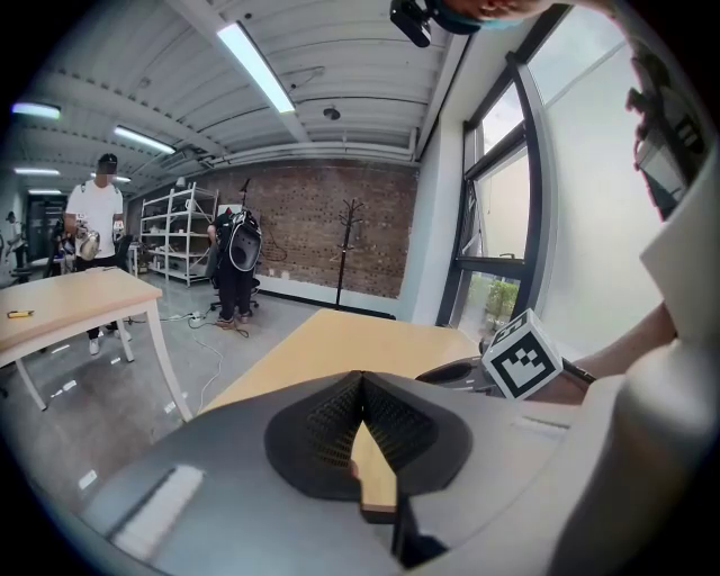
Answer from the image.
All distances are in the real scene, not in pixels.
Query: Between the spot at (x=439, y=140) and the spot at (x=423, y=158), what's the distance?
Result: Roughly 86 centimetres.
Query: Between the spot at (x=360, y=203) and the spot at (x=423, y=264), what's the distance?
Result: Roughly 162 centimetres.
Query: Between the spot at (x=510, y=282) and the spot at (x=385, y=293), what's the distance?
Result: Roughly 198 centimetres.
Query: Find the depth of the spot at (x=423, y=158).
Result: Roughly 207 centimetres.
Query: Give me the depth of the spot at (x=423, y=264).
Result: Roughly 159 centimetres.
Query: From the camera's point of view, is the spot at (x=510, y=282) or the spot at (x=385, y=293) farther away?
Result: The spot at (x=385, y=293).
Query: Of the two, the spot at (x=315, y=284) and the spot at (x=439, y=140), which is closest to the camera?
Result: The spot at (x=439, y=140).
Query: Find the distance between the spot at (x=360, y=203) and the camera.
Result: Roughly 255 centimetres.
